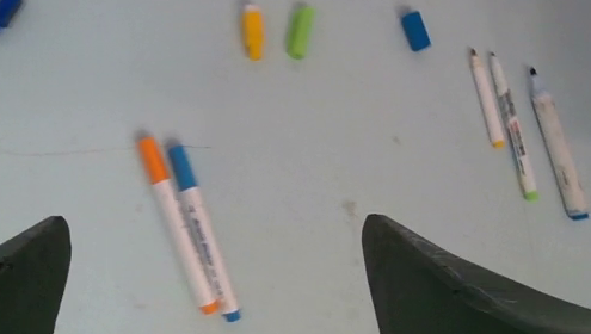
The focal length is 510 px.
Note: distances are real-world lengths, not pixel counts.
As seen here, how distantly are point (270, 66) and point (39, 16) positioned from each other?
0.546ft

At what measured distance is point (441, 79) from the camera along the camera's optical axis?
0.453 meters

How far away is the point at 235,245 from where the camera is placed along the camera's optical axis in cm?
35.2

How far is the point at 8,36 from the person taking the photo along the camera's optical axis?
0.312 meters

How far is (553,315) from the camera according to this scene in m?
0.085

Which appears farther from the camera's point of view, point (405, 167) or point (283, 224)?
point (405, 167)

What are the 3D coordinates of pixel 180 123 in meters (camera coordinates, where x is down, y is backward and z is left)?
(-0.030, -0.351, 0.081)

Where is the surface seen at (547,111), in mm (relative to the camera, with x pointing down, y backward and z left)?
(-49, -481, -217)

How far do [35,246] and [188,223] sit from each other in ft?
0.745

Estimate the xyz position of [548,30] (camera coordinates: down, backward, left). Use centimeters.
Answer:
(-12.9, -51.8, -23.5)

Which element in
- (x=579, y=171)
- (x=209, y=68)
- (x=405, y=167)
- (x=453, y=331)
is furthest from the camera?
(x=579, y=171)

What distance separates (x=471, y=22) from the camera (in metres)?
0.480

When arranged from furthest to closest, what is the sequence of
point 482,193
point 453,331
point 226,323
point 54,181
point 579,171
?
point 579,171
point 482,193
point 226,323
point 54,181
point 453,331

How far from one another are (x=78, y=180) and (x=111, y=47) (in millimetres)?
96

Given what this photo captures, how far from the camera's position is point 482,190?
45.0 centimetres

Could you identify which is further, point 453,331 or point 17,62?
point 17,62

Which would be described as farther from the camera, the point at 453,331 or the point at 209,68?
the point at 209,68

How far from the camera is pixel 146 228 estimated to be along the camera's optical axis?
32.9 cm

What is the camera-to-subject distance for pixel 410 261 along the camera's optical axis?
0.117m

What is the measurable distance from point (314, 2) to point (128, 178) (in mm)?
206

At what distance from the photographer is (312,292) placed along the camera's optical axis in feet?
1.213

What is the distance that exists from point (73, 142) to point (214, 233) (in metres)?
0.112

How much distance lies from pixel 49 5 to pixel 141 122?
10.1 centimetres
